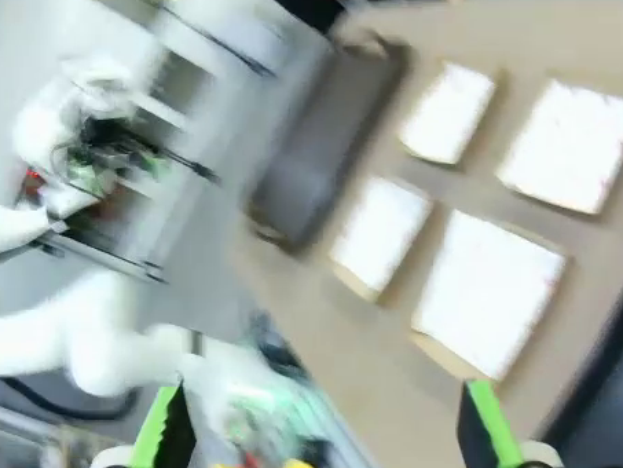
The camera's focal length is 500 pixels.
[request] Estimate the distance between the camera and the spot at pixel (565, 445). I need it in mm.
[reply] Approx. 334mm.
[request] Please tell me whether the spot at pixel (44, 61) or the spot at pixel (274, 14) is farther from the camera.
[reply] The spot at pixel (274, 14).
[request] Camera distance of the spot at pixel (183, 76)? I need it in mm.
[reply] Approx. 3857mm.
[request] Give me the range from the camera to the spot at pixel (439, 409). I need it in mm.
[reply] Approx. 461mm.
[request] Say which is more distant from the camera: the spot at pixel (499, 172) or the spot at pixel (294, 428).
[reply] The spot at pixel (294, 428).
